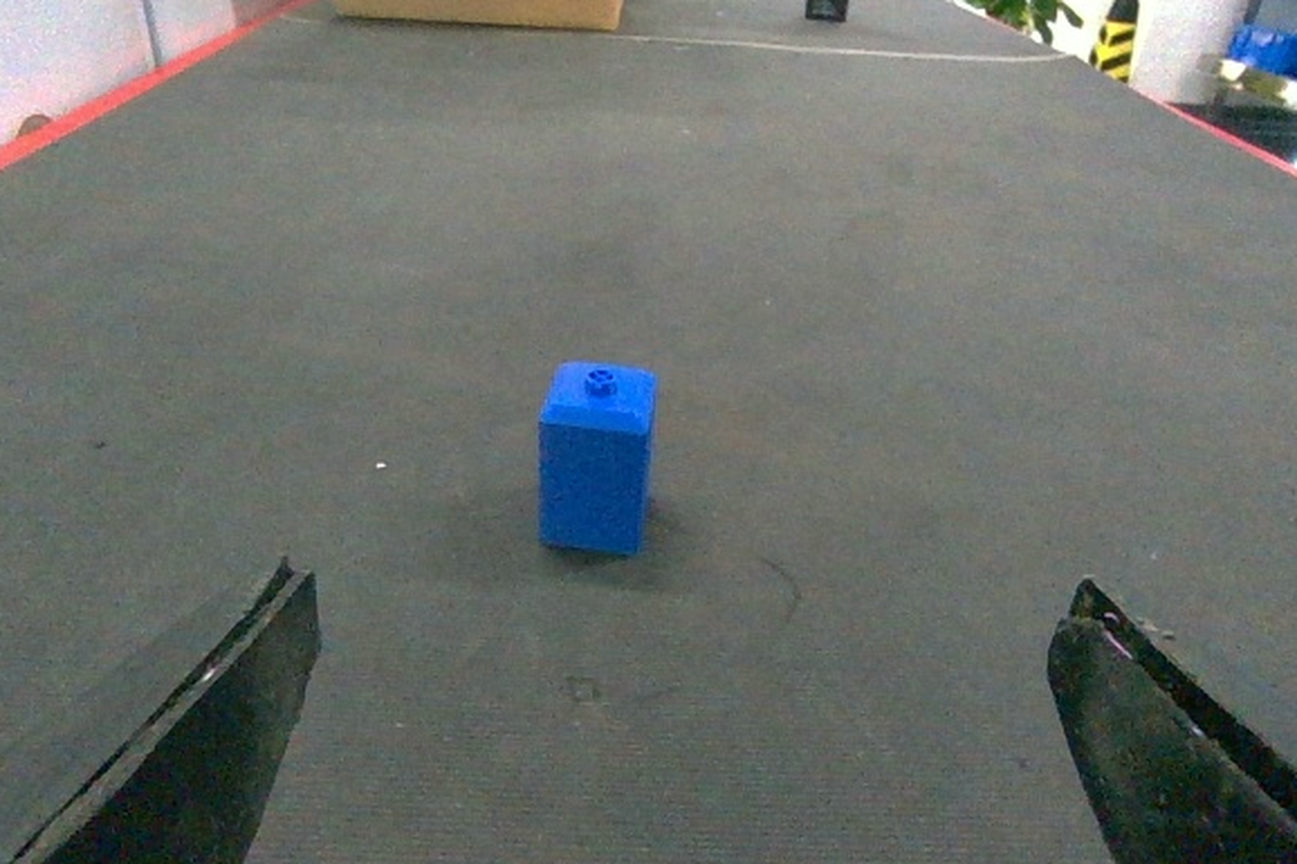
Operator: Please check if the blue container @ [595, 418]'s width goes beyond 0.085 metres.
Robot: No
